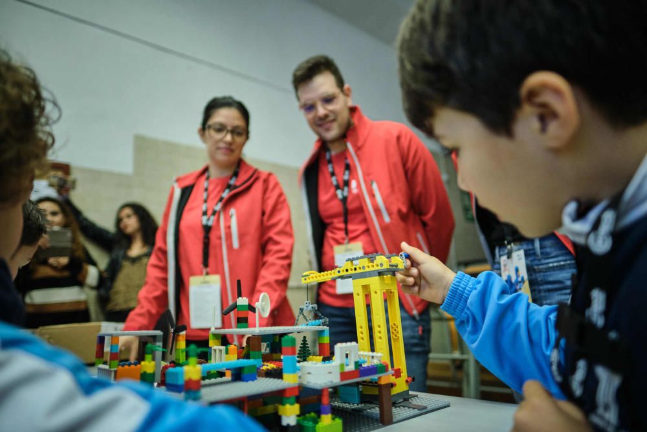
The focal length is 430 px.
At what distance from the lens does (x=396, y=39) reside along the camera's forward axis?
59 centimetres

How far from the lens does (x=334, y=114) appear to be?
1.78 metres

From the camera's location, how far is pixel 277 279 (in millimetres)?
1537

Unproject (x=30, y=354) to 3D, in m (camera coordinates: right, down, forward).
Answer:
(-0.25, 0.12, 0.37)

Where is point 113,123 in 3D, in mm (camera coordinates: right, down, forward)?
(-1282, -565, 2635)

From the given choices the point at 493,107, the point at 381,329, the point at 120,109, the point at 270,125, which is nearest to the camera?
the point at 493,107

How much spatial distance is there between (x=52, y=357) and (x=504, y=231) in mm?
1268

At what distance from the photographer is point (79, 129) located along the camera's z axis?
2.51 m

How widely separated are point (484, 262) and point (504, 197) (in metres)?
3.68

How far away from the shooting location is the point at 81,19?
2592mm

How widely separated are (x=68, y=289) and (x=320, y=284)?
148cm

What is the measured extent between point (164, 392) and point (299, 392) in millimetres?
201

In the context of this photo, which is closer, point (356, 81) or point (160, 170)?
point (160, 170)

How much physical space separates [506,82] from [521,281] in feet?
3.13

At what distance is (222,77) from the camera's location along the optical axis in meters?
3.15

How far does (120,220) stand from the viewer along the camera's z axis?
2.56 meters

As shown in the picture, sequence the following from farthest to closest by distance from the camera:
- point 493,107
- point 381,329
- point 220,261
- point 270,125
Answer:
1. point 270,125
2. point 220,261
3. point 381,329
4. point 493,107

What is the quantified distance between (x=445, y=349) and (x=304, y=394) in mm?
2378

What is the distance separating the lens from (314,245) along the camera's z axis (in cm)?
173

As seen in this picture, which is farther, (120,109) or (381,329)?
(120,109)

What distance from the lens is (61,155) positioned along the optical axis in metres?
2.39

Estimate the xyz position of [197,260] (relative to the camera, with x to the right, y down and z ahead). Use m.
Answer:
(-0.48, 0.17, 1.62)

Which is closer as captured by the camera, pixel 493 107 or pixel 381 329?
pixel 493 107
